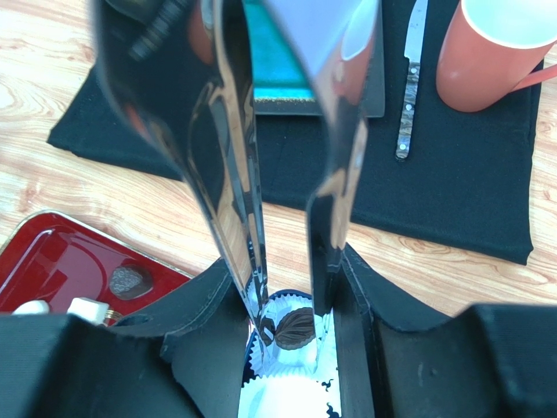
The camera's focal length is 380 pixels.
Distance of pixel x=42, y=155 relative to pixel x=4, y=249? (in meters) 0.105
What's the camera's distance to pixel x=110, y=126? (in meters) 0.383
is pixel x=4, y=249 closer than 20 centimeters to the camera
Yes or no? No.
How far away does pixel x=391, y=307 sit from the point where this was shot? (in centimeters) 8.1
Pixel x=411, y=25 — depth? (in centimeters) 40.8
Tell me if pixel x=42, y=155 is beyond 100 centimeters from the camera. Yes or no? No.
